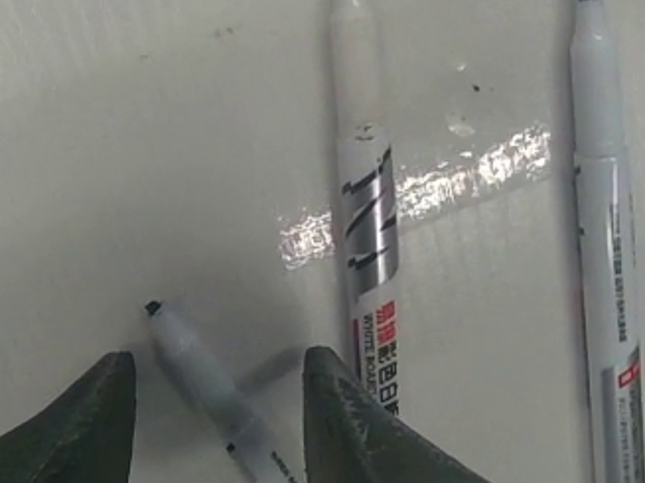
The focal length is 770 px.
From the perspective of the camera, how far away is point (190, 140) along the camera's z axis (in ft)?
0.445

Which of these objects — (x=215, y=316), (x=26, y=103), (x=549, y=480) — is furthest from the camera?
(x=549, y=480)

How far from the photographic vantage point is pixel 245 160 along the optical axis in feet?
0.456

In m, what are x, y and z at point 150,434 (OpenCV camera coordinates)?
(-0.035, 0.039, 0.153)

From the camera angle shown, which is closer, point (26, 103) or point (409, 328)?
point (26, 103)

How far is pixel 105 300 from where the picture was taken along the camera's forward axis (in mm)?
141

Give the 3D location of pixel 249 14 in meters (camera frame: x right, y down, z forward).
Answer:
(-0.013, -0.039, 0.131)

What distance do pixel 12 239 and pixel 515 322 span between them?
0.102 m

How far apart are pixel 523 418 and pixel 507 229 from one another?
1.79 inches

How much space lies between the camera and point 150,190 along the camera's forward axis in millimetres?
137

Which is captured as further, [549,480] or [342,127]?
[549,480]

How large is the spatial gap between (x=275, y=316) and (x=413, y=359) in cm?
3.2

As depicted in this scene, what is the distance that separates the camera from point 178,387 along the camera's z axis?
0.151 meters

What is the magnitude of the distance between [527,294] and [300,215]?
5.2 cm

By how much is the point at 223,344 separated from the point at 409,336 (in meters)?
0.038

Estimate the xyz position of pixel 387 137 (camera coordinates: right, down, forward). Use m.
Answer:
(0.012, -0.019, 0.140)

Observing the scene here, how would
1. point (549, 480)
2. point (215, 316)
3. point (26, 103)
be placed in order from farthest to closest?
point (549, 480), point (215, 316), point (26, 103)

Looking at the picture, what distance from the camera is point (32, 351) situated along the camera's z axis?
141 millimetres

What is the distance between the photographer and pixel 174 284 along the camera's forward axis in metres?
0.144

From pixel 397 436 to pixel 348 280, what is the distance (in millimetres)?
53

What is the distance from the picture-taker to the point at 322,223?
147 mm

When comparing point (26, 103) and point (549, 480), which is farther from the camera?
point (549, 480)

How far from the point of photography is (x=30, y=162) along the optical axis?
0.426ft
